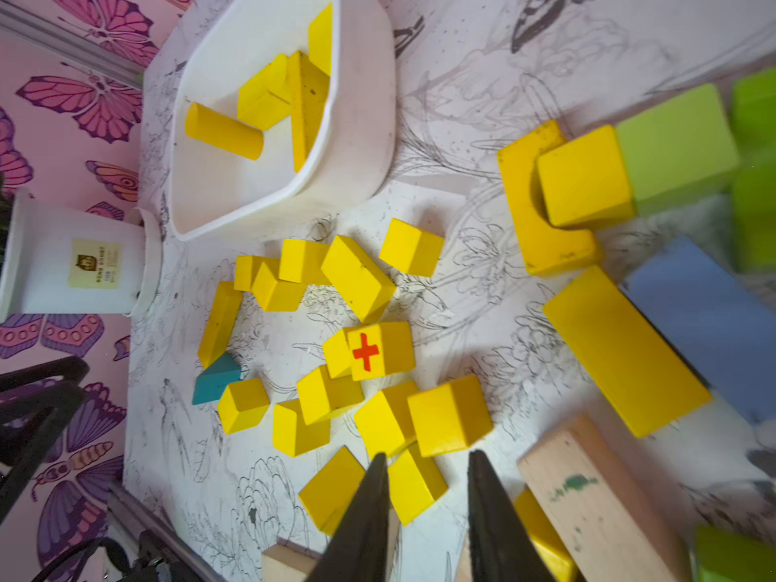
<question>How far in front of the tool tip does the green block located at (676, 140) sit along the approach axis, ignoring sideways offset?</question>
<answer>6.2 cm</answer>
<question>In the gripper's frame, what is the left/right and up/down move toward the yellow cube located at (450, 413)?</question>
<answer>1.0 cm to the right / 3.7 cm down</answer>
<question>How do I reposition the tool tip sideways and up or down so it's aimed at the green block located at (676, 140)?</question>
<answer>8.6 cm to the right / 7.9 cm up</answer>
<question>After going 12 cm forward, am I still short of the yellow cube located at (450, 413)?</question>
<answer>no</answer>
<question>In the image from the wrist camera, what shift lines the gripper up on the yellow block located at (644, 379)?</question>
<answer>8.4 cm to the right / 0.0 cm up</answer>
